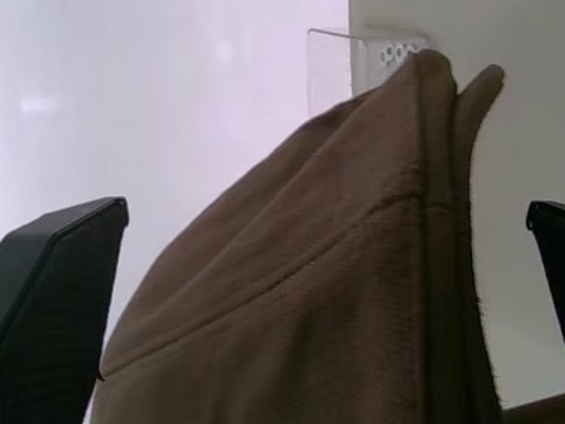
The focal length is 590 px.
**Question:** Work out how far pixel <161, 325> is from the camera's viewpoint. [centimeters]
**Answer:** About 14.7cm.

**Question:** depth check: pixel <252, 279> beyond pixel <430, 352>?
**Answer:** Yep.

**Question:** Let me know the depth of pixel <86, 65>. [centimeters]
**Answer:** About 62.3cm.

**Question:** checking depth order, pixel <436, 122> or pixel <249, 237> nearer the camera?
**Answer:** Pixel <436, 122>.

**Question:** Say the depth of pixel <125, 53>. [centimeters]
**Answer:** About 63.5cm.

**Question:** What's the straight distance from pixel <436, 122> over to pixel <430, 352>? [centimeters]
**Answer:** About 3.8cm.

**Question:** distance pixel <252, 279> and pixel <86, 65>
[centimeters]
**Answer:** About 56.7cm.

